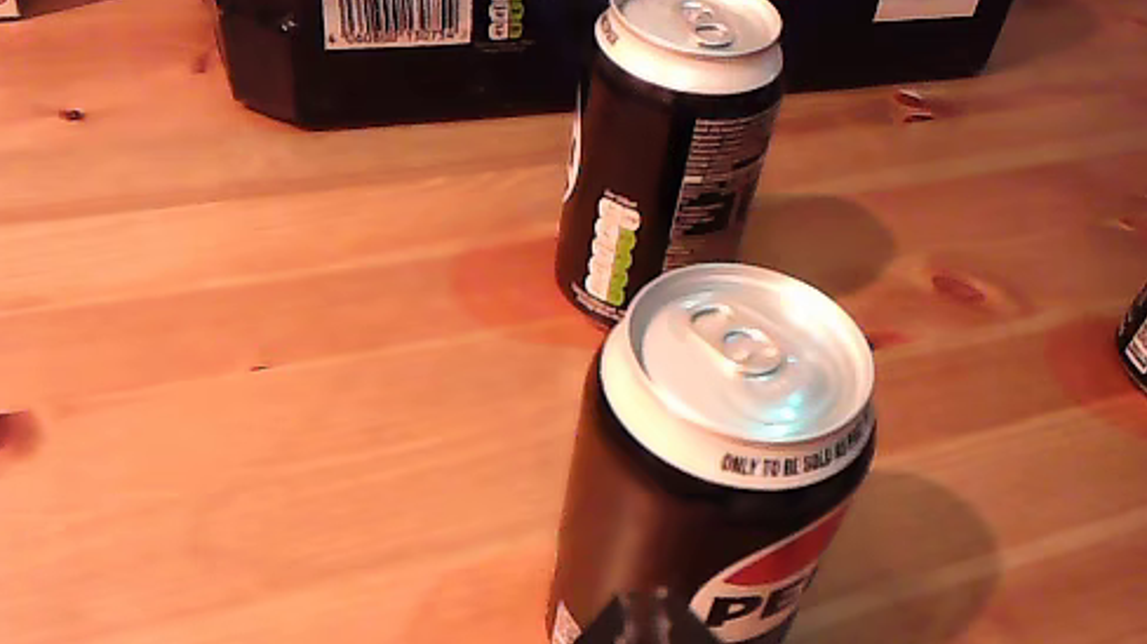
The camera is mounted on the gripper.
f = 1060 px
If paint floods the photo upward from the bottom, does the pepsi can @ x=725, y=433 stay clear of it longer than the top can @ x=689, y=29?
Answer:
no
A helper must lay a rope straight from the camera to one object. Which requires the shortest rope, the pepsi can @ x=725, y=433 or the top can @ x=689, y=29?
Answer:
the pepsi can
